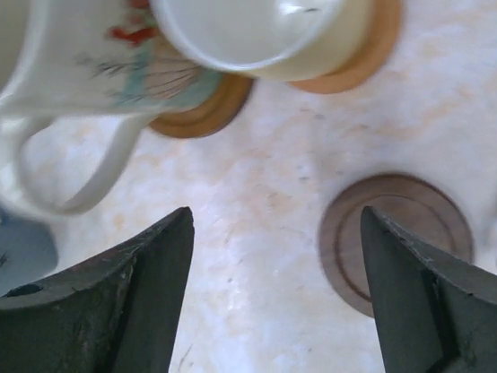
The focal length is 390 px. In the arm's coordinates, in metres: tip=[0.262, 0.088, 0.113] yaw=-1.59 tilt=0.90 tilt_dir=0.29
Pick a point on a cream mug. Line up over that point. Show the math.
Cream mug: pixel (37, 46)
Where the gripper would land: (338, 189)
Gap right in the picture ≈ -0.069 m
Gap up in the picture ≈ 0.059 m
Picture right, in the arm's axes = (cos(yaw), sin(yaw)) = (cos(-1.59), sin(-1.59)) = (-0.019, -1.000)
Picture up, in the arm's axes = (-sin(yaw), cos(yaw)) = (1.000, -0.019)
Move = gap right × picture right + gap up × picture up = -0.069 × (-0.019, -1.000) + 0.059 × (1.000, -0.019) = (0.060, 0.068) m
Target = tip + move = (0.262, 0.088) + (0.060, 0.068) = (0.322, 0.156) m
Distance to move = √(0.060² + 0.068²) = 0.091 m
Already lined up (within 0.02 m)? 0.091 ≥ 0.02, so no
